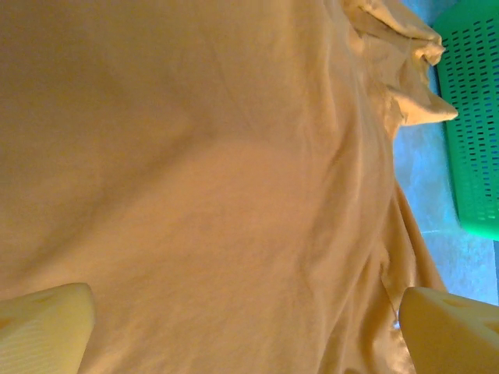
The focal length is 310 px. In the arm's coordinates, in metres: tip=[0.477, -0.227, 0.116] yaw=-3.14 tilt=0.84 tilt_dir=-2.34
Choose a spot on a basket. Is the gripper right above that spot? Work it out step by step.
Basket: at (468, 26)
Going straight down, the gripper lands at: (138, 265)
Error right in the picture ≈ 0.351 m
Error up in the picture ≈ 0.255 m
Picture right, in the arm's axes = (cos(yaw), sin(yaw)) = (cos(-3.14), sin(-3.14)) = (-1.000, -0.002)
Picture up, in the arm's axes = (-sin(yaw), cos(yaw)) = (0.002, -1.000)
Move = error right * picture right + error up * picture up = 0.351 * (-1.000, -0.002) + 0.255 * (0.002, -1.000) = (-0.350, -0.256) m
Goal = tip + move = (0.477, -0.227) + (-0.350, -0.256) = (0.127, -0.483) m
Distance to move = sqrt((-0.350)^2 + (-0.256)^2) = 0.434 m
Lined up (within 0.02 m)? 0.434 >= 0.02, so no
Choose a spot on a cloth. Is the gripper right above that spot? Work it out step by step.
Cloth: at (196, 167)
Going straight down, the gripper lands at: (138, 265)
Error right in the picture ≈ 0.034 m
Error up in the picture ≈ 0.059 m
Picture right, in the arm's axes = (cos(yaw), sin(yaw)) = (cos(-3.14), sin(-3.14)) = (-1.000, -0.002)
Picture up, in the arm's axes = (-sin(yaw), cos(yaw)) = (0.002, -1.000)
Move = error right * picture right + error up * picture up = 0.034 * (-1.000, -0.002) + 0.059 * (0.002, -1.000) = (-0.034, -0.059) m
Goal = tip + move = (0.477, -0.227) + (-0.034, -0.059) = (0.443, -0.286) m
Distance to move = sqrt((-0.034)^2 + (-0.059)^2) = 0.068 m
Lined up (within 0.02 m)? 0.068 >= 0.02, so no
